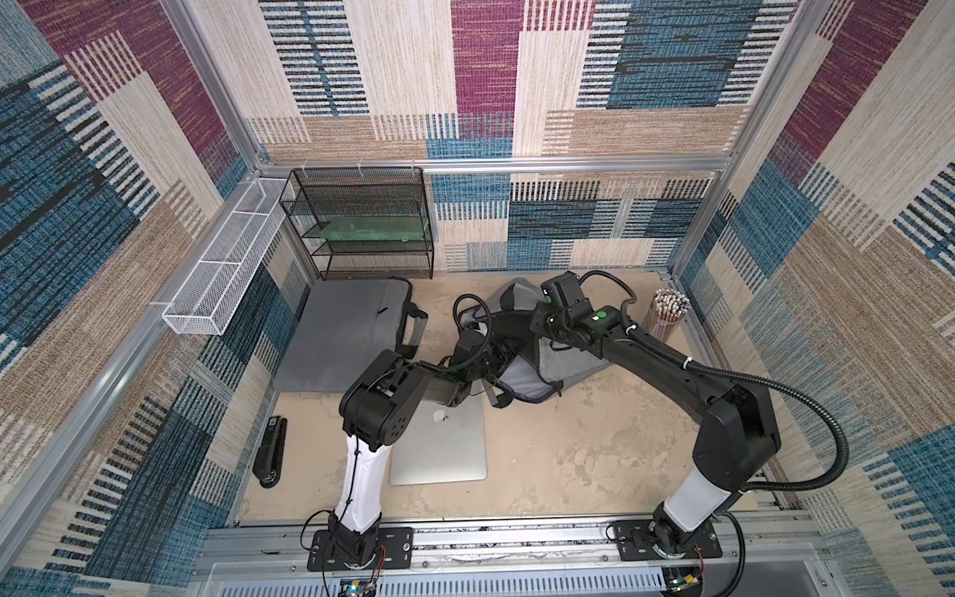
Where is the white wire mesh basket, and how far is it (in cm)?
(206, 303), 71.6 cm
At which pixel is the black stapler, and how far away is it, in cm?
(267, 466), 80.3 cm
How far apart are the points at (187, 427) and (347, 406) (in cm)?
41.4
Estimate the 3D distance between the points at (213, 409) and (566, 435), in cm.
78.2
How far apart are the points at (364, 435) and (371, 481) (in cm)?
8.6
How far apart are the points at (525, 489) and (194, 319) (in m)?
0.735
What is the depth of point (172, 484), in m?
0.696
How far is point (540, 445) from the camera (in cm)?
88.1
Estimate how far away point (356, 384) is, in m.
0.577
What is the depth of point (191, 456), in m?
0.741
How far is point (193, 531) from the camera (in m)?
0.740
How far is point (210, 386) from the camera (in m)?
0.790
